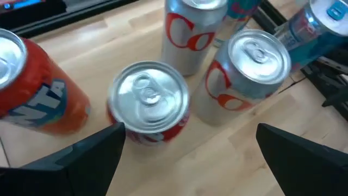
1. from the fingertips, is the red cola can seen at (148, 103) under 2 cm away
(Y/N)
N.
